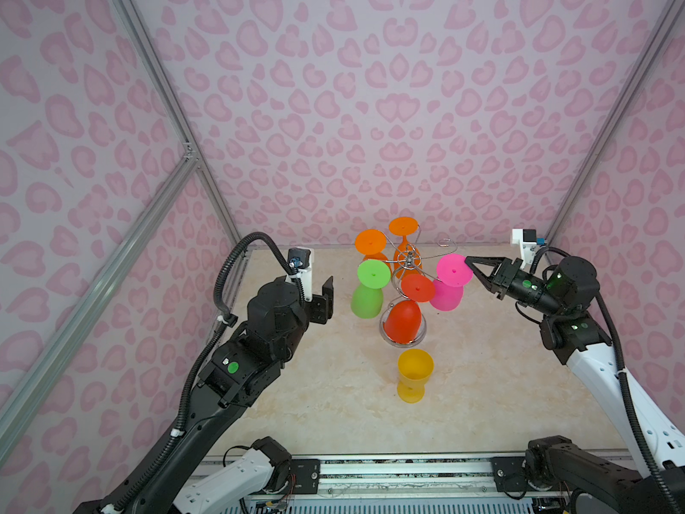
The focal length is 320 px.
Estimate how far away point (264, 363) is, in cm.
44.8
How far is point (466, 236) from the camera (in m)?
1.24
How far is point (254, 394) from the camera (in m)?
0.44
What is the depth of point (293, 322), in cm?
46.5
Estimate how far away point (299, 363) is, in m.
0.94
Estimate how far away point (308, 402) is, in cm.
86.6
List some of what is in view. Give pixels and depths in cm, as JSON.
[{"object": "yellow plastic wine glass", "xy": [416, 366], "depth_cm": 76.8}, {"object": "green plastic wine glass", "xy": [373, 275], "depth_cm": 71.2}]
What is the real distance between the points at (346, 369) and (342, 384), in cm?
4.4
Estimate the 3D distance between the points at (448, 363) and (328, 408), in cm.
35.7
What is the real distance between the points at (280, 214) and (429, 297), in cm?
71.6
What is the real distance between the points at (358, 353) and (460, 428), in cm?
34.1
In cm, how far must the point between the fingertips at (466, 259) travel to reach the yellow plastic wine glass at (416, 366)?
28.4
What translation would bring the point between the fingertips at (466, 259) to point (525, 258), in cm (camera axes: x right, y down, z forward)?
9.7, 0.0, -5.4
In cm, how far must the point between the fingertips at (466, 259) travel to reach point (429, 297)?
11.3
